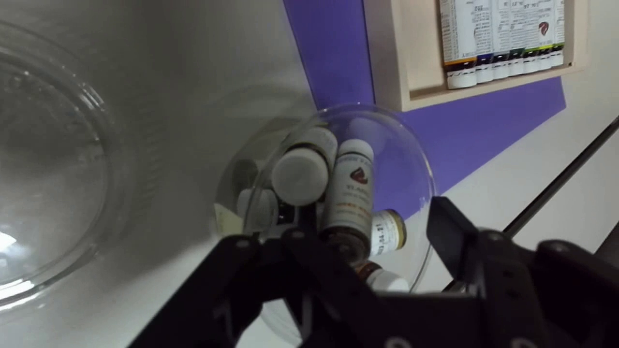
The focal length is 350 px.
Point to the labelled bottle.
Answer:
[351,193]

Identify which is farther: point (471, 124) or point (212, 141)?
point (471, 124)

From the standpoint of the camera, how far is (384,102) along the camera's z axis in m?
0.25

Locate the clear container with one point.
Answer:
(399, 159)

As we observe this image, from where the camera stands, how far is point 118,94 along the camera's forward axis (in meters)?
0.17

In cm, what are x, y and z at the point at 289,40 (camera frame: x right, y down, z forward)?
(-1.3, -8.4, 22.0)

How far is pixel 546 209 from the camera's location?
1.412 feet

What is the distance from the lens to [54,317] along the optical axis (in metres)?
0.17

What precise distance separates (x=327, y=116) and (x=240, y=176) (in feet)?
0.23

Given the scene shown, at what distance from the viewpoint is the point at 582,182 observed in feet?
1.58

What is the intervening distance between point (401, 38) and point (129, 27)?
0.523ft

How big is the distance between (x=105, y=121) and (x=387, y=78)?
174 mm

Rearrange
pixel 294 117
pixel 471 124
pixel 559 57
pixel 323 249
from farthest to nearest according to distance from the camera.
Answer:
pixel 559 57 > pixel 471 124 > pixel 294 117 > pixel 323 249

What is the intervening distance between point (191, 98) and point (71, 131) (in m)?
0.06

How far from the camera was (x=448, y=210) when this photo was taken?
15.0cm

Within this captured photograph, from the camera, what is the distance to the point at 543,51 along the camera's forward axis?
0.34 m

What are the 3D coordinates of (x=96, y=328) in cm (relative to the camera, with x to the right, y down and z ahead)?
(-10.9, 7.8, 18.0)

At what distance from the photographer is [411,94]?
27.7 centimetres
